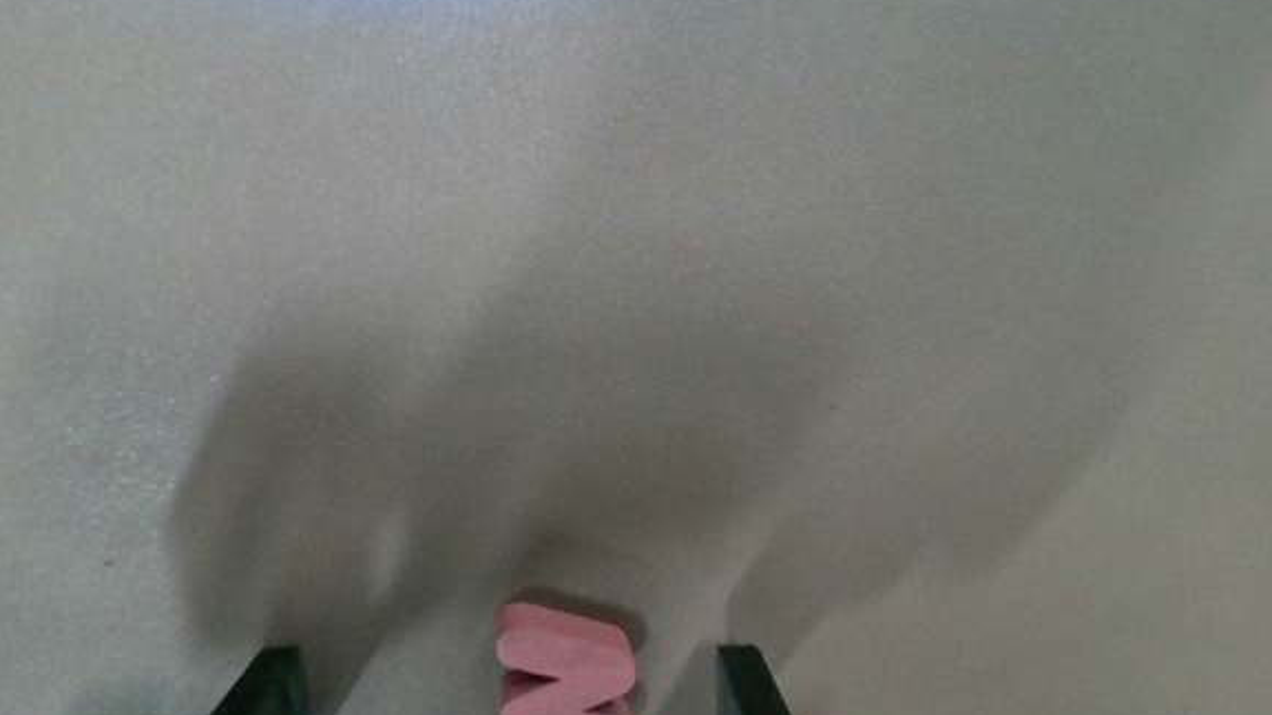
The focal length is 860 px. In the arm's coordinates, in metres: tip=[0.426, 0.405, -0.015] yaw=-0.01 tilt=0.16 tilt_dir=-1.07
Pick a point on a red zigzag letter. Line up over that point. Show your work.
Red zigzag letter: pixel (567, 702)
Where the gripper would land: (512, 671)
Error right in the image ≈ 0.009 m
Error up in the image ≈ 0.005 m (measured parallel to the ground, though from here the point appears below the landing spot)
Image right, in the arm's axes = (cos(yaw), sin(yaw)) = (cos(-0.01), sin(-0.01)) = (1.000, -0.010)
Image up, in the arm's axes = (-sin(yaw), cos(yaw)) = (0.010, 1.000)
Move = error right · image right + error up · image up = 0.009 · (1.000, -0.010) + 0.005 · (0.010, 1.000) = (0.009, 0.005) m
Target = tip + move = (0.426, 0.405) + (0.009, 0.005) = (0.435, 0.410) m
Length of the move = √(0.009² + 0.005²) = 0.010 m
Lined up before the move (within 0.02 m)? 0.010 < 0.02, so yes
